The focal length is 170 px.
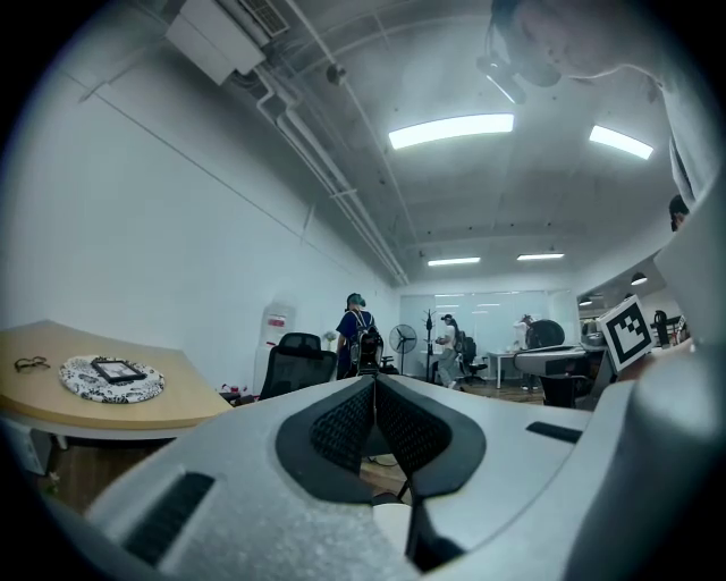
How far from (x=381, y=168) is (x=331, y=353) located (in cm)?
295.8

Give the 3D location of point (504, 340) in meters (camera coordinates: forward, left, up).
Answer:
(3.707, -3.500, -1.291)

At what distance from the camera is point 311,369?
3.683 feet

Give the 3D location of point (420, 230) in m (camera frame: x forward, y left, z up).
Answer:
(4.162, -1.305, 1.541)

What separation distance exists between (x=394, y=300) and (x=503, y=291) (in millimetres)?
3176

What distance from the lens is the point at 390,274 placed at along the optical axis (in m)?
5.271

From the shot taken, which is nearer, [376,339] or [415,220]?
[376,339]

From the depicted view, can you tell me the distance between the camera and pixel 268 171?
4.999 feet

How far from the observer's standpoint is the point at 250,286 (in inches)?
55.68

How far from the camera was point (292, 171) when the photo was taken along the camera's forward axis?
1844 mm

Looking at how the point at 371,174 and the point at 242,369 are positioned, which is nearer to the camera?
the point at 242,369

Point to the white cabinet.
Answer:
[266, 361]

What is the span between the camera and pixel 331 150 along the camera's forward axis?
2094mm

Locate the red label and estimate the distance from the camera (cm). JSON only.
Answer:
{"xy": [275, 321], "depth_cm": 145.6}

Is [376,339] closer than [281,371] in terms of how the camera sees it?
No

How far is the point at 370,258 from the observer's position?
156.83 inches

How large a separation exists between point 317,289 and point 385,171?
2.325 metres

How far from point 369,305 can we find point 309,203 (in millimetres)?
2354

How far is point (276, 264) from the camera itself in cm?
169.3
